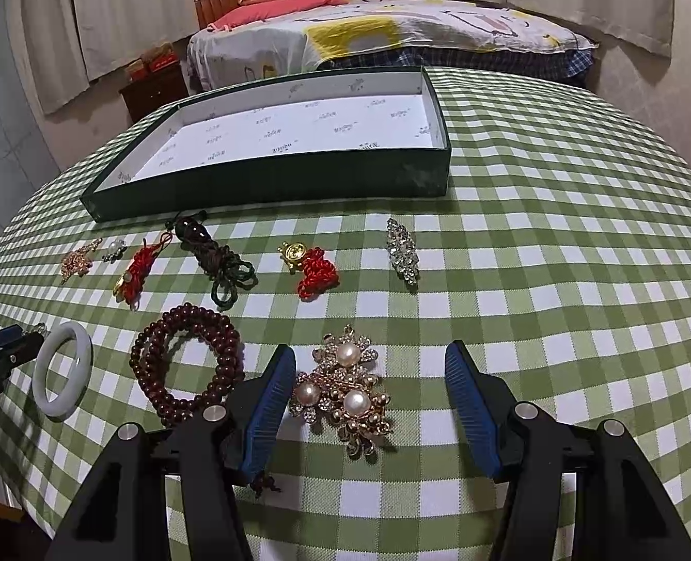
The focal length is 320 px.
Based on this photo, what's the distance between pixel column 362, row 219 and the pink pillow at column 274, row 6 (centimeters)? about 225.6 cm
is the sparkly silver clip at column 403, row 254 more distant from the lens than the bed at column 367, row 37 no
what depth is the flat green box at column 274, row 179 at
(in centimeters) about 19.3 cm
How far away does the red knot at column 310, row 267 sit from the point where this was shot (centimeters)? about 15.7 cm
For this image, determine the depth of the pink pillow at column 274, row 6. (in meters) about 1.475 m
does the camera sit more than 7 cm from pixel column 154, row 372 yes
